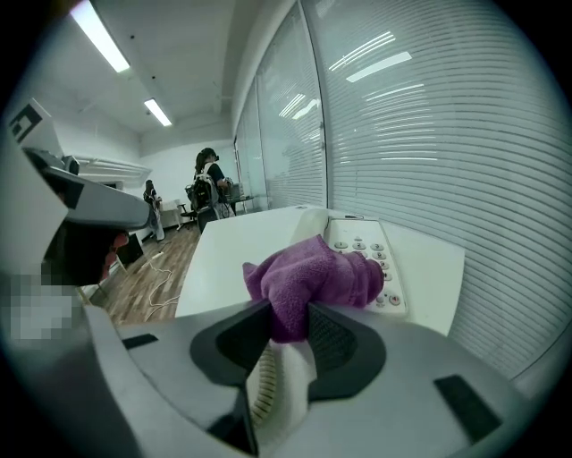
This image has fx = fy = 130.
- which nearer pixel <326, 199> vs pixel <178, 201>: pixel <326, 199>
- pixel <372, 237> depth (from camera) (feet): 0.6
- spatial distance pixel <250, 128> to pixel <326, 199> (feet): 6.2
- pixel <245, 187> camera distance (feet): 7.4
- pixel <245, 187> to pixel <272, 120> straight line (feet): 4.4
